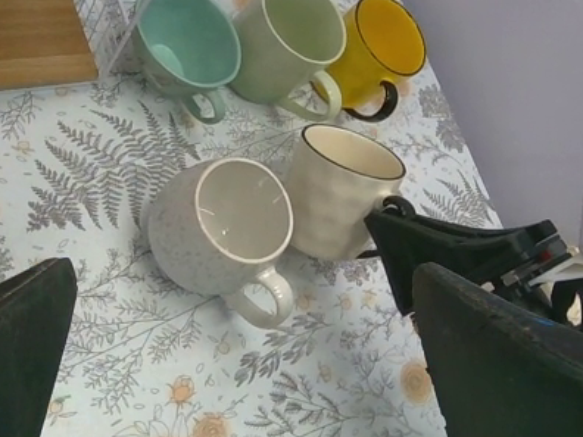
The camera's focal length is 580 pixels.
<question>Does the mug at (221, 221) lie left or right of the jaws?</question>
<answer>Left.</answer>
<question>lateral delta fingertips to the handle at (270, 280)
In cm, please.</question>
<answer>Right 1.6 cm.</answer>
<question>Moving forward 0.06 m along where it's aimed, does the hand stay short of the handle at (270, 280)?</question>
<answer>Yes.</answer>
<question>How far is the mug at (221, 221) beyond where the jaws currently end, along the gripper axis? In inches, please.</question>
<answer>7.7 in.</answer>
